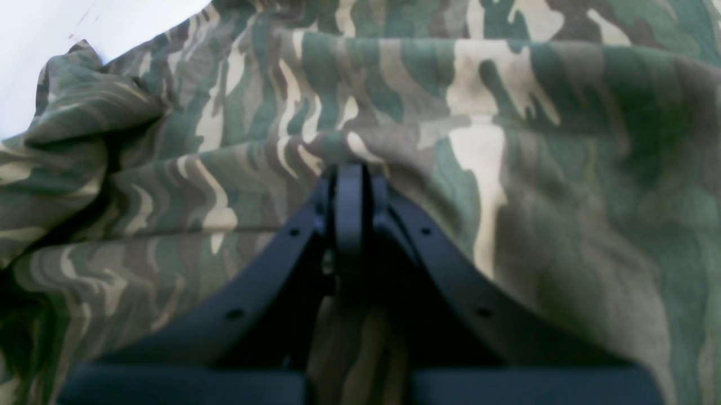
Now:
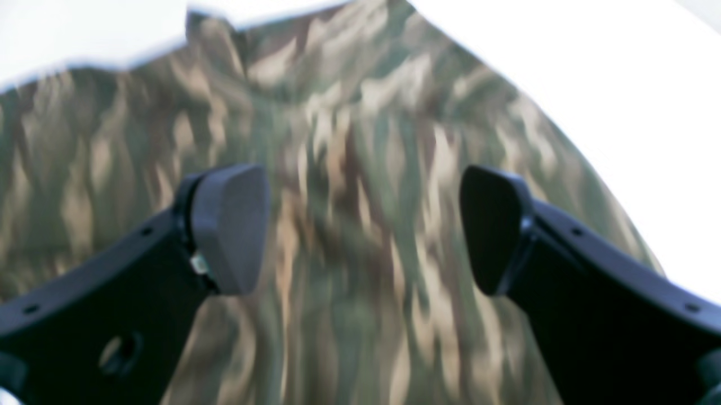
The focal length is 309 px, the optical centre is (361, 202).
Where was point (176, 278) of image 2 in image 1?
on the gripper
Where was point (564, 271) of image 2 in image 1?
on the gripper
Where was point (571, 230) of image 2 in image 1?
on the gripper
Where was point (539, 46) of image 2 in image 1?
out of view
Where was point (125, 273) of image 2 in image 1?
on the gripper
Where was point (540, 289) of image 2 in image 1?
on the gripper
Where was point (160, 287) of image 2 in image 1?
on the gripper
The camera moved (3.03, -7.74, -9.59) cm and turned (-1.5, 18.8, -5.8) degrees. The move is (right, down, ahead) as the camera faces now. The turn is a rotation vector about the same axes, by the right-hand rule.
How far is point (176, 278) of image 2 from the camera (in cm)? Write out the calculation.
Match in image 1: it moves with the camera, so can't triangulate
Estimated depth ≈ 6.9 cm
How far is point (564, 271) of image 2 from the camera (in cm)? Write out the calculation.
Match in image 1: it moves with the camera, so can't triangulate
Estimated depth ≈ 6.2 cm
